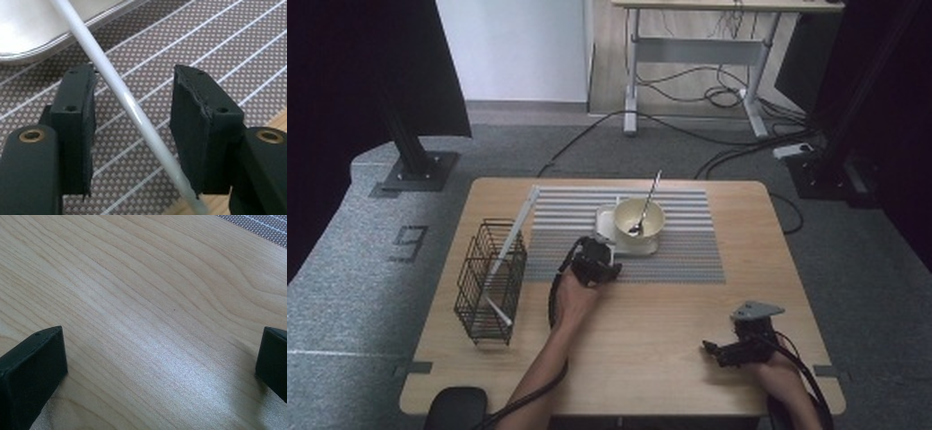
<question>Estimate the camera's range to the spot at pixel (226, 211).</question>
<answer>112 mm</answer>
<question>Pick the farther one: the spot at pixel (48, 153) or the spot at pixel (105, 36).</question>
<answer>The spot at pixel (105, 36)</answer>
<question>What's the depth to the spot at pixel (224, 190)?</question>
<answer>83 mm</answer>
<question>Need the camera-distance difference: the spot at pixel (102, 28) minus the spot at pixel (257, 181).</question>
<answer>63 mm</answer>
